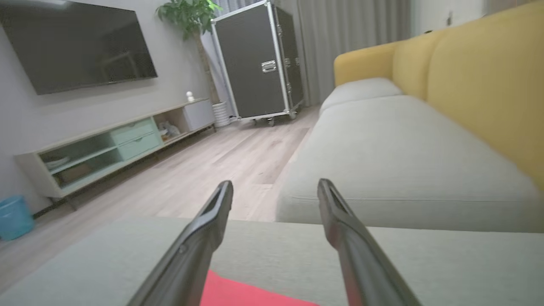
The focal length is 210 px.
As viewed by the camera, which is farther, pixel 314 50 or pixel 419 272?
pixel 314 50

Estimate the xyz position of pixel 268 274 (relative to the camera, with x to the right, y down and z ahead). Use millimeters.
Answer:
(-6, 140, 278)

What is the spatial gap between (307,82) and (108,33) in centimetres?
255.4

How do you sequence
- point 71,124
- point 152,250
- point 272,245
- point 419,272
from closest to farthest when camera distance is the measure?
point 419,272
point 272,245
point 152,250
point 71,124

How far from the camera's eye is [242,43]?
2.33 m

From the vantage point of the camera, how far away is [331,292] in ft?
0.78

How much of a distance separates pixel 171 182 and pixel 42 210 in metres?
1.14

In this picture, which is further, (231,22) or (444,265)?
(231,22)

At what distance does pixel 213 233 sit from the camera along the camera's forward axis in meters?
0.08

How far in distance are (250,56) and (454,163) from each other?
93.89 inches

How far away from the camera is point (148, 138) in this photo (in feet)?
6.92

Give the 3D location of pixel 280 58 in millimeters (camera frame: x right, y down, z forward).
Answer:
(85, -1218, 2286)

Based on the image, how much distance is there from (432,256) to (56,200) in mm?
2572

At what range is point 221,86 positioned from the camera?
364.9cm

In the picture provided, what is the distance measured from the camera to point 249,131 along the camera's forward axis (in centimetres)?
270.8

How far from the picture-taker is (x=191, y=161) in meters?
2.06

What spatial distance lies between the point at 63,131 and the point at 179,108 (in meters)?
1.12

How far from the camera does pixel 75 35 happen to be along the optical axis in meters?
1.71

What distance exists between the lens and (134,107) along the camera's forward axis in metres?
2.30

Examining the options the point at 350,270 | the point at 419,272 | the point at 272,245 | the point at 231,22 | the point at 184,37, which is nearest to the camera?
the point at 350,270

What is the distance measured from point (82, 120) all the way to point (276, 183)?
1.92m

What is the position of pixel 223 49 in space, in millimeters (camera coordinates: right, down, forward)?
(-576, -1411, 2433)

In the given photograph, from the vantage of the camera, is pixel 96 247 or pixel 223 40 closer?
pixel 96 247
